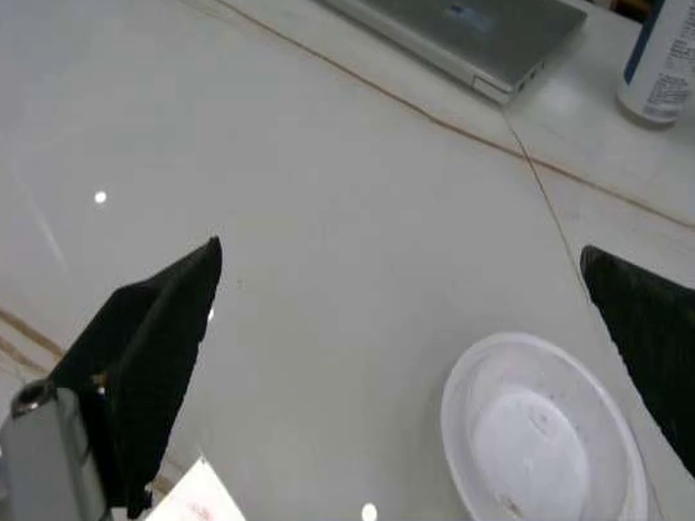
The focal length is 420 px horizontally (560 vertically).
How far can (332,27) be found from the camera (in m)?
0.446

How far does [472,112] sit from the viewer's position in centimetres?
36.7

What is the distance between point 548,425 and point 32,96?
0.448 meters

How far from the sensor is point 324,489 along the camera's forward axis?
0.200 metres

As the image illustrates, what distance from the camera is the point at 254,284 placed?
0.861 ft

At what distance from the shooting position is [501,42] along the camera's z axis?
402 millimetres

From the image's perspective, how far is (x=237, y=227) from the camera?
0.288m

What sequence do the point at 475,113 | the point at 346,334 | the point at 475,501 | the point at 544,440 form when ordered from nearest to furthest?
the point at 475,501
the point at 544,440
the point at 346,334
the point at 475,113

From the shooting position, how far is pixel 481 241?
28.5 centimetres

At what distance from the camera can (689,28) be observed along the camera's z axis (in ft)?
1.025

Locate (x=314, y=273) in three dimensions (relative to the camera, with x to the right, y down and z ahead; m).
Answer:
(-0.021, 0.006, 0.268)

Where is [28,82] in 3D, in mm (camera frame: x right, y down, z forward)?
(-291, -122, 378)

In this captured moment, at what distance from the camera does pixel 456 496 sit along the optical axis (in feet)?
0.652

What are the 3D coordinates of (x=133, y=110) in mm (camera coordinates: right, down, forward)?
(-184, -97, 358)

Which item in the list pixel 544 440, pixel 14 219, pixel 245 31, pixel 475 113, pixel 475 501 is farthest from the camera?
pixel 245 31

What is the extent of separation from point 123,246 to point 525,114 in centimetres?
33.5

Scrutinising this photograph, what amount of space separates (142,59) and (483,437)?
39.4 cm

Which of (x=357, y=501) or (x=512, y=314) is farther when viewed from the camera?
(x=512, y=314)

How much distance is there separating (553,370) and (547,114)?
219mm

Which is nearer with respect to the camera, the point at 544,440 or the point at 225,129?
the point at 544,440

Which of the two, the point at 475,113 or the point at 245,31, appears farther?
the point at 245,31

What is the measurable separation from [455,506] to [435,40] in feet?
1.058

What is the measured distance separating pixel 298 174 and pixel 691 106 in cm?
37.5
